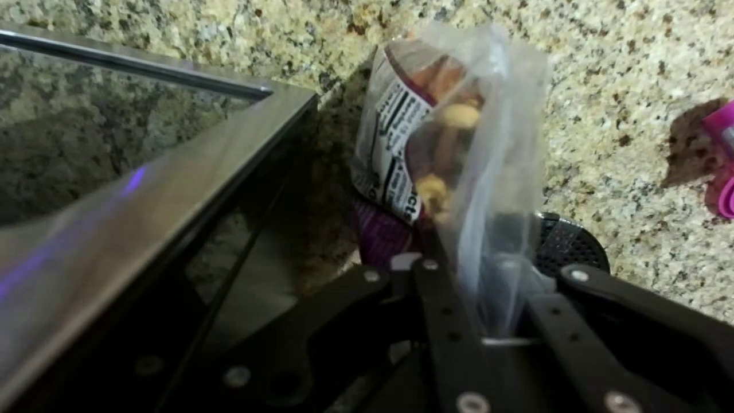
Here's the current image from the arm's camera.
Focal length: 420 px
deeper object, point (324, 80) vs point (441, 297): point (324, 80)
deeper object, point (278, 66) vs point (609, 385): point (278, 66)
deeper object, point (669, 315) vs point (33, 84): point (33, 84)
